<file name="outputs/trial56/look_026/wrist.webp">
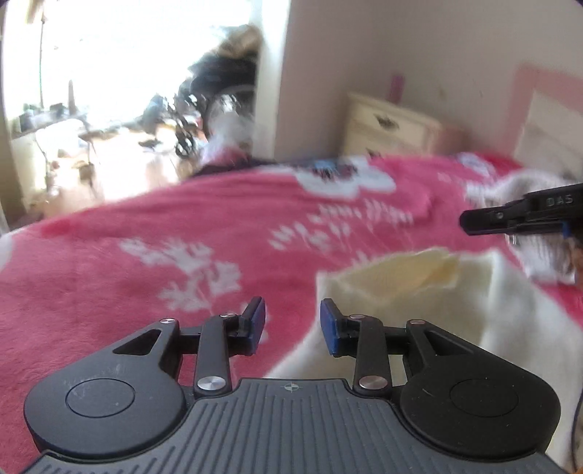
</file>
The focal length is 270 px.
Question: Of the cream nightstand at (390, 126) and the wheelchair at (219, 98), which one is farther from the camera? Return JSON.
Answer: {"estimate": "wheelchair"}

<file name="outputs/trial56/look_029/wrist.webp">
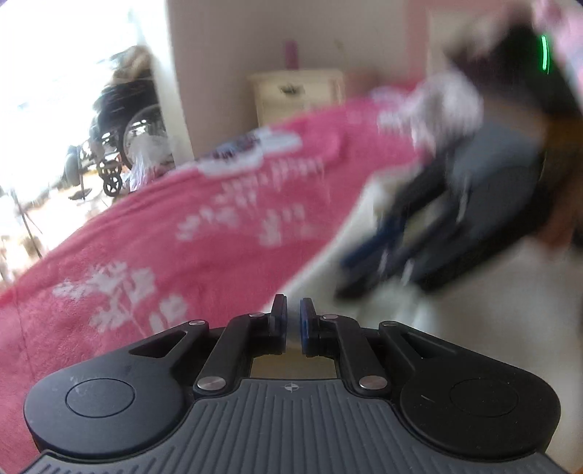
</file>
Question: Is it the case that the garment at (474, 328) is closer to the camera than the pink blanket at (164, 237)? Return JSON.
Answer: {"estimate": true}

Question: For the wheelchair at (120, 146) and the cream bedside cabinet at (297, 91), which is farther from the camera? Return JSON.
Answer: {"estimate": "wheelchair"}

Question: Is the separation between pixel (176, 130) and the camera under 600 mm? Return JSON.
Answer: {"estimate": false}

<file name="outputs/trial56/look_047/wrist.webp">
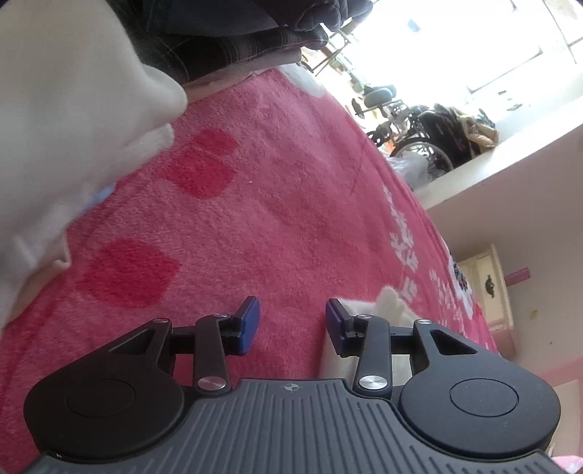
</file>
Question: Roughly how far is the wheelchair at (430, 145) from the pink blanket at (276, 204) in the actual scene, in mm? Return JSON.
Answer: {"estimate_mm": 1793}

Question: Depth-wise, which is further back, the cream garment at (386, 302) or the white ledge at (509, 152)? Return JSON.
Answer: {"estimate": "white ledge"}

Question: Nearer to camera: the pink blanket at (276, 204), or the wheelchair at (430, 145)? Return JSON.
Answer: {"estimate": "pink blanket"}

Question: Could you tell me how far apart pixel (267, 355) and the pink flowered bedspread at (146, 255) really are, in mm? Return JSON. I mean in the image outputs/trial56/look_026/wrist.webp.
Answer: {"estimate_mm": 155}

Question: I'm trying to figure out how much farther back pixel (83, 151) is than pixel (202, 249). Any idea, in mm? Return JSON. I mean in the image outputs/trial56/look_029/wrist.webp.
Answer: {"estimate_mm": 1110}

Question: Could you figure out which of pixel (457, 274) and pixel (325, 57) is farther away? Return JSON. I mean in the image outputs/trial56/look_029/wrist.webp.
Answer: {"estimate": "pixel (325, 57)"}

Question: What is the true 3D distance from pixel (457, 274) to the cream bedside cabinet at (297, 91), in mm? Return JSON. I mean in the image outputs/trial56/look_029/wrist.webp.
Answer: {"estimate_mm": 1248}

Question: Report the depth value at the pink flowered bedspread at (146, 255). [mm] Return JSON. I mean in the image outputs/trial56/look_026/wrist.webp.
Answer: {"estimate_mm": 244}

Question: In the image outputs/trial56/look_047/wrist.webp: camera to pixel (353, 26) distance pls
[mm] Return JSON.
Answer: {"estimate_mm": 1298}

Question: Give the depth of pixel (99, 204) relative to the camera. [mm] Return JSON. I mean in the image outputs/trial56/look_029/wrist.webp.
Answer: {"estimate_mm": 1529}

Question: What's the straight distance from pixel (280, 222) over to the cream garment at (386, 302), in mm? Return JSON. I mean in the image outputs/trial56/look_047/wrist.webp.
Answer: {"estimate_mm": 138}

